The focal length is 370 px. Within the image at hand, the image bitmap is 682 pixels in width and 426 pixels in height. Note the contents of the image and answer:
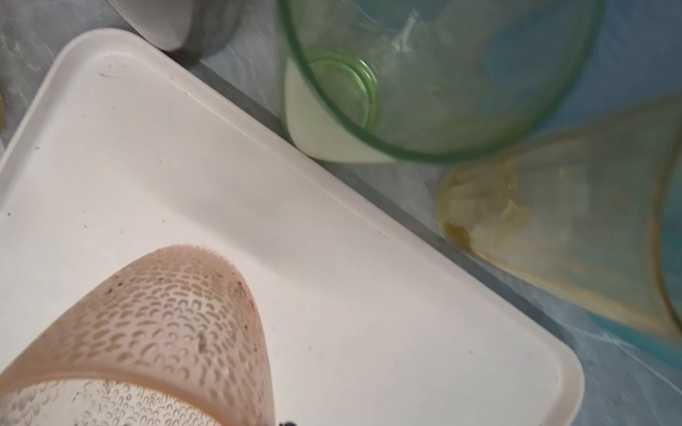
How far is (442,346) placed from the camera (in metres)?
0.26

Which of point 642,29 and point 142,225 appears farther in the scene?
point 642,29

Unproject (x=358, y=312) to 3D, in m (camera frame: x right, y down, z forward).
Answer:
(0.009, 0.061, 0.241)

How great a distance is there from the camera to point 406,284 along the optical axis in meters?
0.25

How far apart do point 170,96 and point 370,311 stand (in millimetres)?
175

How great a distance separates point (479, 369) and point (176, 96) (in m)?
0.26

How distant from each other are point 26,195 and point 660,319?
281mm

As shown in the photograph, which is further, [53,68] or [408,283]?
[408,283]

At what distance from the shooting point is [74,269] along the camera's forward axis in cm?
19.5

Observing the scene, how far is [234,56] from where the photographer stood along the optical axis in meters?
0.22

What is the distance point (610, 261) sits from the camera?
0.408 feet

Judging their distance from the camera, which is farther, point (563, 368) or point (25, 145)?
point (563, 368)

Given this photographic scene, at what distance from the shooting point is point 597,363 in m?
0.29

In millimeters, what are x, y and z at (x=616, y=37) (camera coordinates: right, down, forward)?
(173, -104, 279)

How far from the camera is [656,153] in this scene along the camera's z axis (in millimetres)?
117

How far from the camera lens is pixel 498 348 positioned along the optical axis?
266 millimetres

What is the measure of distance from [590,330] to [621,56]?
0.17m

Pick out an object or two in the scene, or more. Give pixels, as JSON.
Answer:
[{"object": "pink glass", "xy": [129, 369]}]
